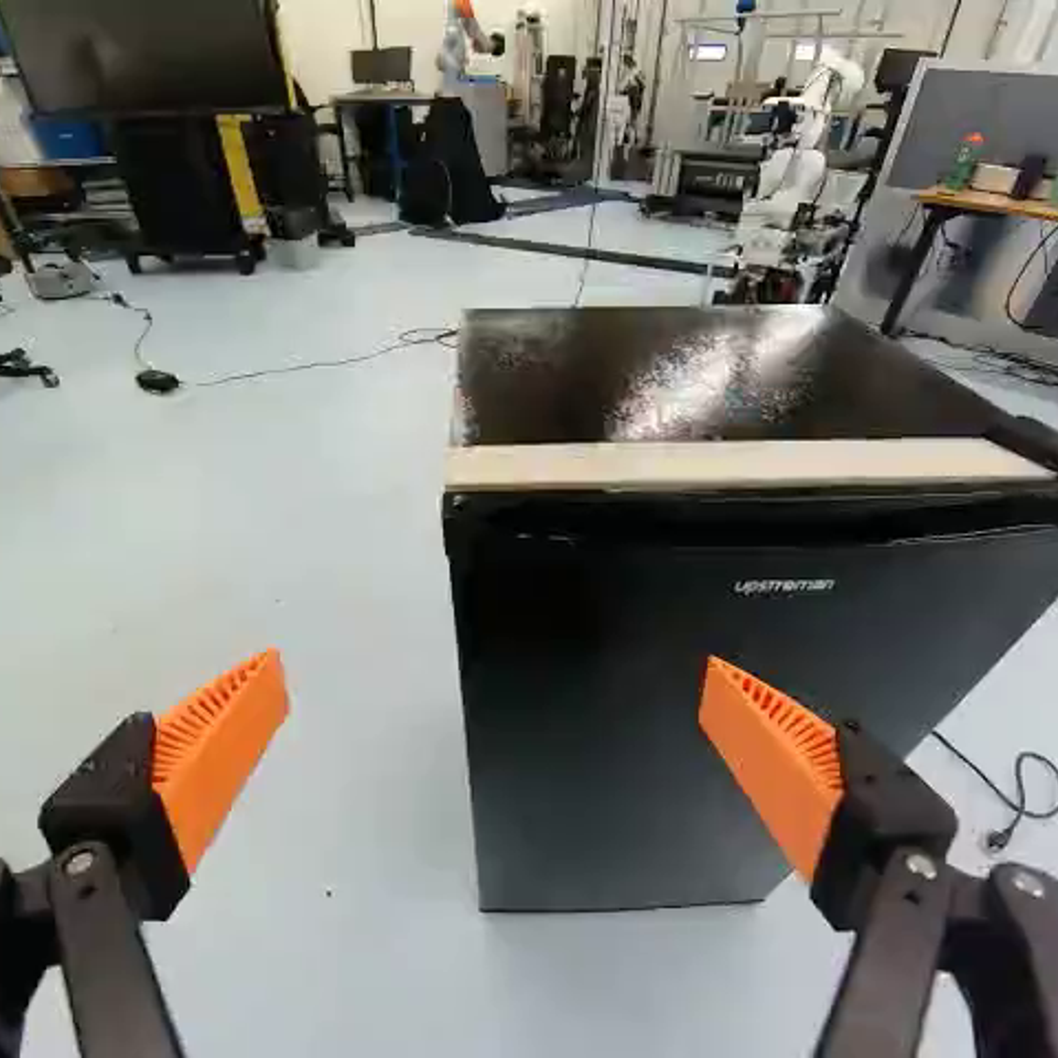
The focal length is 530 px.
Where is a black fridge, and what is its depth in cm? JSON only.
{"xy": [721, 364], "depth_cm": 52.1}
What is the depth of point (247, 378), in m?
2.458
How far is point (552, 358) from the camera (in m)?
0.536
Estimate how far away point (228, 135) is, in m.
3.798
